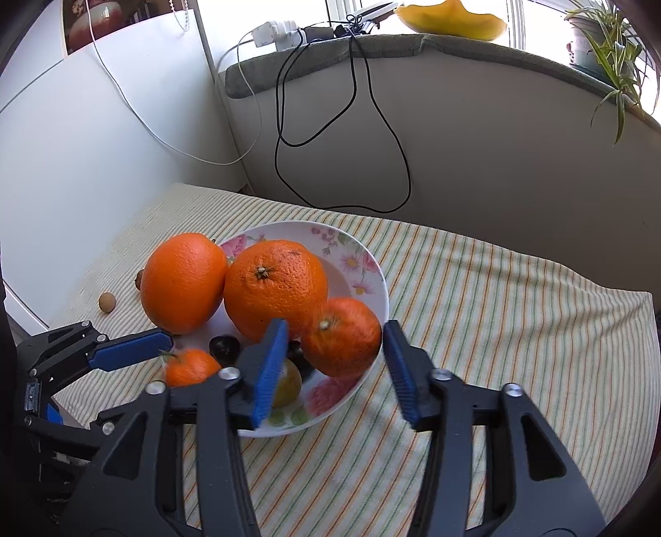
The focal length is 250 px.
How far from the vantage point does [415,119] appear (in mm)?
330

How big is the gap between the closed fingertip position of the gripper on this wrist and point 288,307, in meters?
0.032

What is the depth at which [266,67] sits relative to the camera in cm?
36.1

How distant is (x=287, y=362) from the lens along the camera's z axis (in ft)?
0.436

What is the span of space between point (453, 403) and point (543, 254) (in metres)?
0.470

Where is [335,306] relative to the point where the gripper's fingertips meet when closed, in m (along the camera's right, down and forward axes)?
(0.000, -0.017, -0.022)

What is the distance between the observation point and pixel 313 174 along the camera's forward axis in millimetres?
506

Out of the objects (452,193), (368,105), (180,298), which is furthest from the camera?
(452,193)

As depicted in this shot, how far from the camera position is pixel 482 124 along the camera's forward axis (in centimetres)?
27.8

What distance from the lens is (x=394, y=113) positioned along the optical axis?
1.108 feet

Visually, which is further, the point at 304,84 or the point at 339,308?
the point at 304,84

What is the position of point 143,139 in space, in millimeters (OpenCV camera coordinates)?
(-374, -241, 357)

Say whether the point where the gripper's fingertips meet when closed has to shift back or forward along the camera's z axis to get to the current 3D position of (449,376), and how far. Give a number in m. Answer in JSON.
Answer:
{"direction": "back", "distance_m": 0.055}

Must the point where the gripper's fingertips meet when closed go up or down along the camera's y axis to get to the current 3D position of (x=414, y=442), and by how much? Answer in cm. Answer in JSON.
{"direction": "down", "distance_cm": 7.3}

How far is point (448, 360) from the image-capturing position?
0.499 ft

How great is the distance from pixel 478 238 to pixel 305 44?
47.0 centimetres

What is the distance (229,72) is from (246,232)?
1.433ft

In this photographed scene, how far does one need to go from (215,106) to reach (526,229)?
0.698m

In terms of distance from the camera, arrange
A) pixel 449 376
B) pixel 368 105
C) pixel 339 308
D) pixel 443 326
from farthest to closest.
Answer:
pixel 368 105 → pixel 443 326 → pixel 339 308 → pixel 449 376

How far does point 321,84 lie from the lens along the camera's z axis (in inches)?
13.65

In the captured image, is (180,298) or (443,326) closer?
(180,298)

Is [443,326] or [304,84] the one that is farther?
[304,84]

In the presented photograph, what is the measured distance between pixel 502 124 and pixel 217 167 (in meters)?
0.594

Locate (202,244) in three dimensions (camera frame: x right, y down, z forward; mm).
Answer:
(-89, -12, 158)

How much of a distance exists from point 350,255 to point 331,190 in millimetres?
352

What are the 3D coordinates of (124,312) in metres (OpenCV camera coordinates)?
(-0.256, 0.063, 0.229)

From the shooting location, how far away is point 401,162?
1.308 feet
